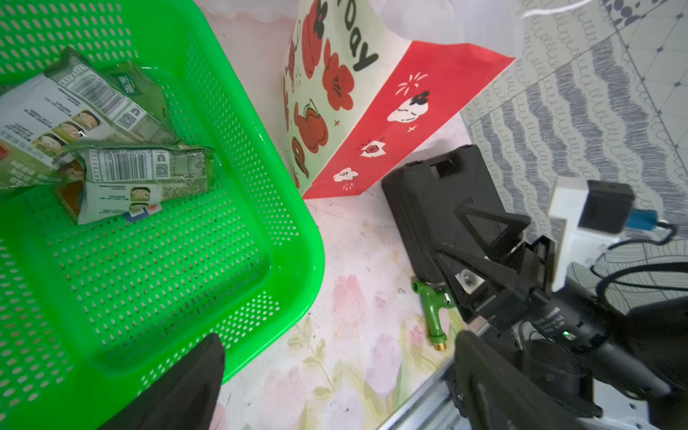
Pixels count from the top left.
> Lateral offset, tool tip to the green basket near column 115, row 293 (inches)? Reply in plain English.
9.1 in left.
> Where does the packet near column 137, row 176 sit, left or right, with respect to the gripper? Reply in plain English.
Should be left.
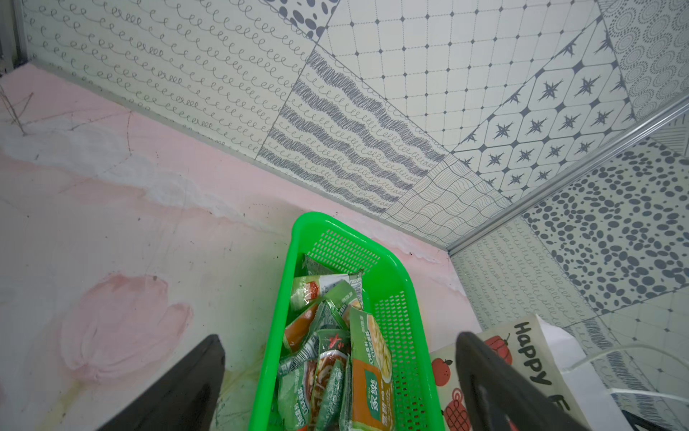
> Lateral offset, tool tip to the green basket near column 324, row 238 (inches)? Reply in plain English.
1.1 in left.
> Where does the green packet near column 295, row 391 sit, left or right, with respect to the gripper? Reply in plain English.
Should be left.
